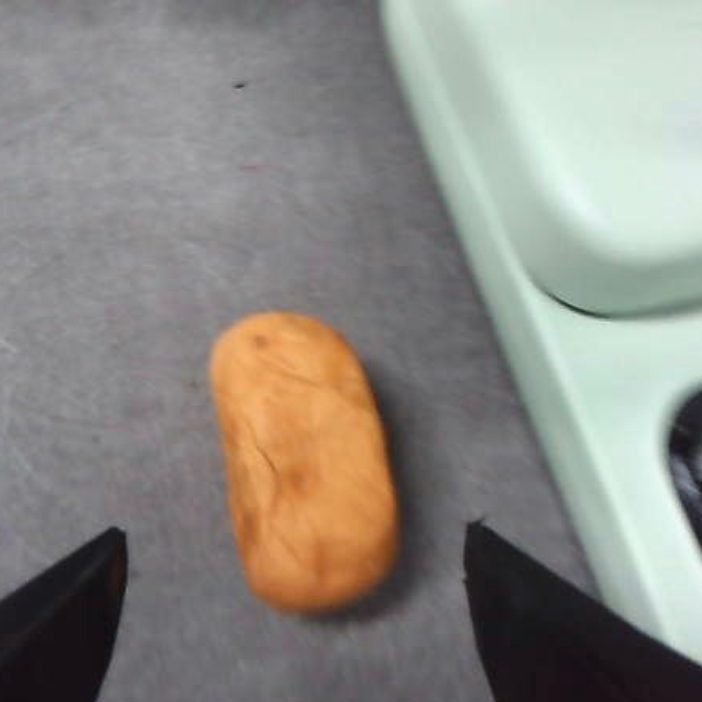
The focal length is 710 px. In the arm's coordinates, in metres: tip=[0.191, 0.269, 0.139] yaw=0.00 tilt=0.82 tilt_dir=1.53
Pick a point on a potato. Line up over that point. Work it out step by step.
Potato: at (308, 474)
Spot straight below the gripper: (281, 612)
Error right in the image: about 0.006 m
Error up in the image: about 0.035 m
Image right, in the arm's axes = (cos(yaw), sin(yaw)) = (cos(0.00), sin(0.00)) = (1.000, 0.000)
Image up, in the arm's axes = (-sin(yaw), cos(yaw)) = (0.000, 1.000)
Move = error right * image right + error up * image up = 0.006 * (1.000, 0.000) + 0.035 * (0.000, 1.000) = (0.006, 0.035) m
Target = tip + move = (0.191, 0.269) + (0.006, 0.035) = (0.197, 0.304) m
Distance to move = sqrt(0.006^2 + 0.035^2) = 0.036 m
Lined up before the move (within 0.02 m)? 0.036 >= 0.02, so no
